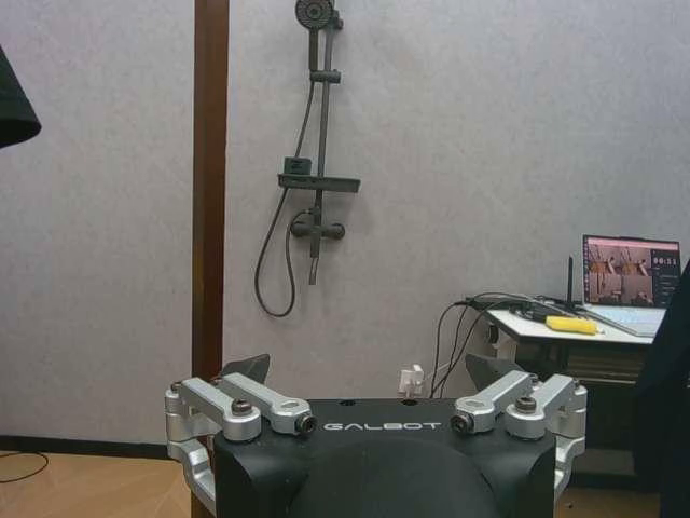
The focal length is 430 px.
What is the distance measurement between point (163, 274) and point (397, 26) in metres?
1.206

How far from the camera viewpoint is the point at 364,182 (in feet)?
4.965

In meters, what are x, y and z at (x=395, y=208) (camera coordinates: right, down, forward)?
(0.172, -0.202, 1.524)

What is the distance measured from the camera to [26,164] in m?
1.507

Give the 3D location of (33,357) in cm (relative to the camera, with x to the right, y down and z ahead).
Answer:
(-118.4, 34.9, 159.1)

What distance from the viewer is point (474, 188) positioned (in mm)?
1515

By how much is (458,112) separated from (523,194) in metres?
0.372

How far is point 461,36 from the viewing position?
1.453 m

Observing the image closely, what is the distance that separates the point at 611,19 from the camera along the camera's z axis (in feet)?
4.741

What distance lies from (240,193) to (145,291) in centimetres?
51.1

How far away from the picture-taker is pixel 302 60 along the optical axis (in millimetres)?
1463

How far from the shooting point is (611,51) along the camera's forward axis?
1457 mm

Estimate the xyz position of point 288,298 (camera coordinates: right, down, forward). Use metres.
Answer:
(-0.216, 0.121, 1.562)

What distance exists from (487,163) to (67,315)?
5.376 feet

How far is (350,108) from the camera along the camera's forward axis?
148.3cm

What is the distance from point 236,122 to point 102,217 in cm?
59.6

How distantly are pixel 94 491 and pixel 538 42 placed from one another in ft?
7.132

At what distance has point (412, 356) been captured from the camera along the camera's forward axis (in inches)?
62.58
